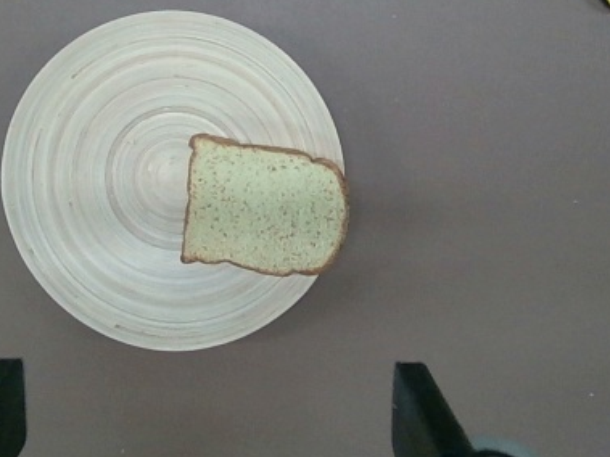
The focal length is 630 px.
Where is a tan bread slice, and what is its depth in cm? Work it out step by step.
Position in the image: (266, 211)
Opposite edges: (188, 197), (346, 221)
Apparent span = sqrt((346 - 188)**2 + (221 - 197)**2) = 160 px
Physical span ~ 13.9 cm
Distance from the camera = focal length * physical span / apparent span = 630 * 13.9 / 160 = 54.7 cm
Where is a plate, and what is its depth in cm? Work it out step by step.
Position in the image: (105, 123)
Opposite edges: (127, 343), (207, 15)
Apparent span = sqrt((207 - 127)**2 + (343 - 15)**2) = 338 px
Physical span ~ 30.6 cm
Distance from the camera = focal length * physical span / apparent span = 630 * 30.6 / 338 = 57.0 cm
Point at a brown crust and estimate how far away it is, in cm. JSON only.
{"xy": [219, 140], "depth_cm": 54.8}
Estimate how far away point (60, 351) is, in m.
0.61
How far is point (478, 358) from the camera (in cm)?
60.0
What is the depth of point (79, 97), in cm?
54.7
